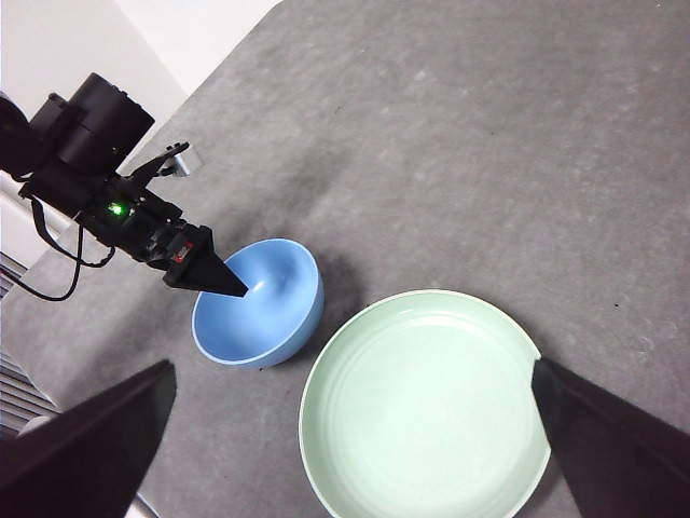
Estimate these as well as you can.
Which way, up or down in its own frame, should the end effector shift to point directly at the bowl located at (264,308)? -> down
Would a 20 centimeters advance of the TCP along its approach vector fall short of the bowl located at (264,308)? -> yes
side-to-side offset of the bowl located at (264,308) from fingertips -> left: 0.092 meters
